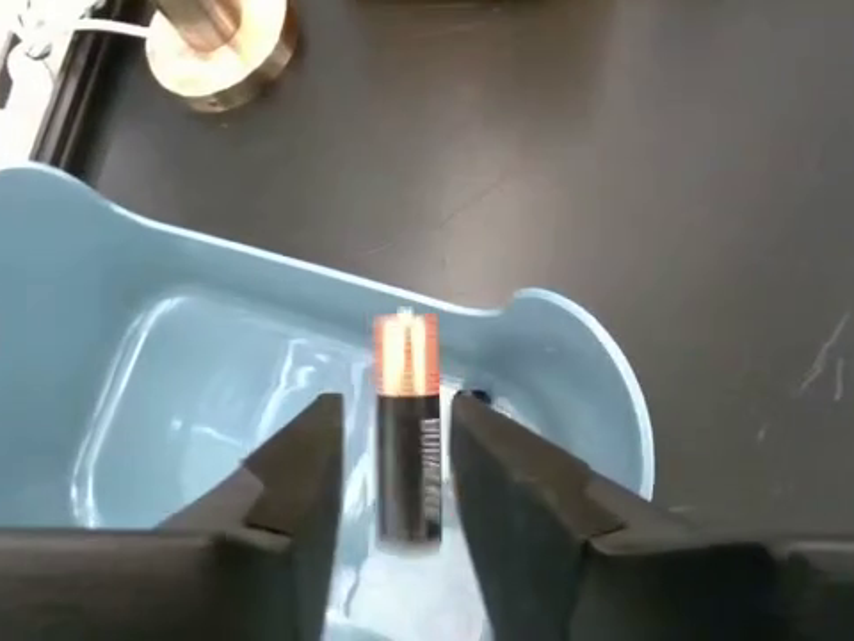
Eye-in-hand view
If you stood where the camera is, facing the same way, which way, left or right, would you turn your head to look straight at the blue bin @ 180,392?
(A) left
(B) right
(A) left
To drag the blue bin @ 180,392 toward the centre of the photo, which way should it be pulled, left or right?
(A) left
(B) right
(B) right
